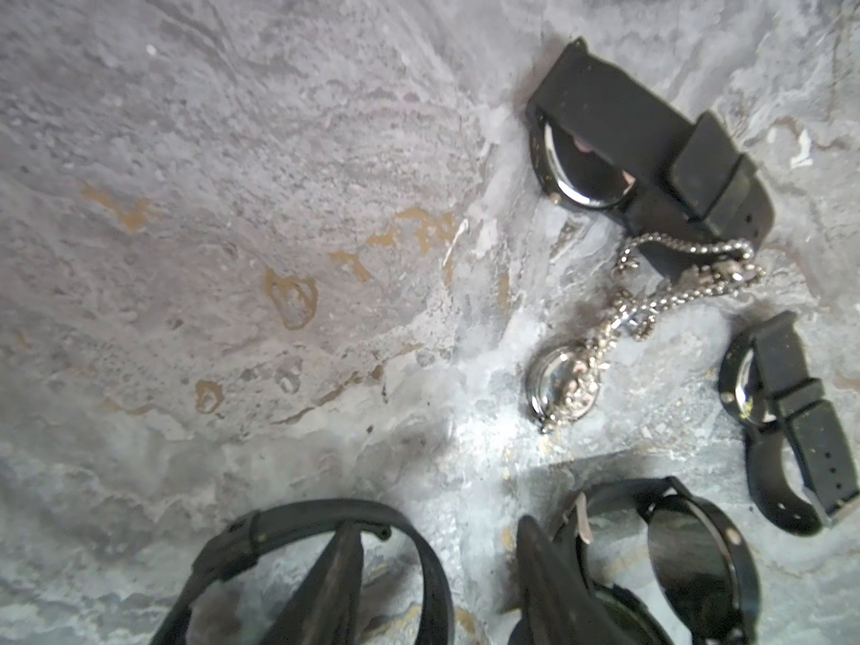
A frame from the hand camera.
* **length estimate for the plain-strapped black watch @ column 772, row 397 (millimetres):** 82
